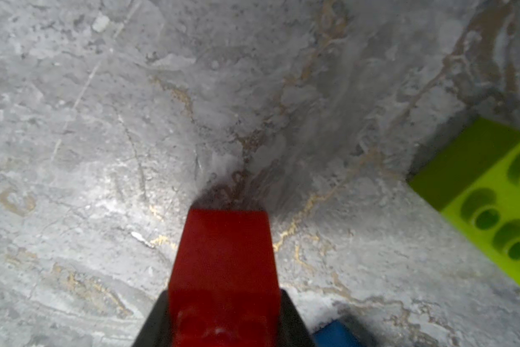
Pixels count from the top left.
Operator: Work out how far the gripper fingertips are from the longer lime green brick.
a: 9.0 centimetres
b: 16.2 centimetres
c: 29.0 centimetres
d: 5.0 centimetres
Robot: a
